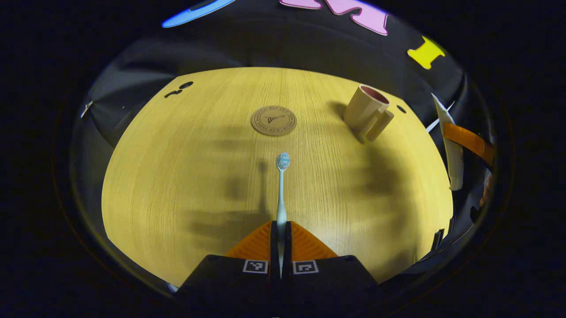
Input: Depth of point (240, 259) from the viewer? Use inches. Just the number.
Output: 2.5
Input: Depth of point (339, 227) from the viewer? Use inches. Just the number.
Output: 7.1
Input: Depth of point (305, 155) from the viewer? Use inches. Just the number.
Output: 9.4
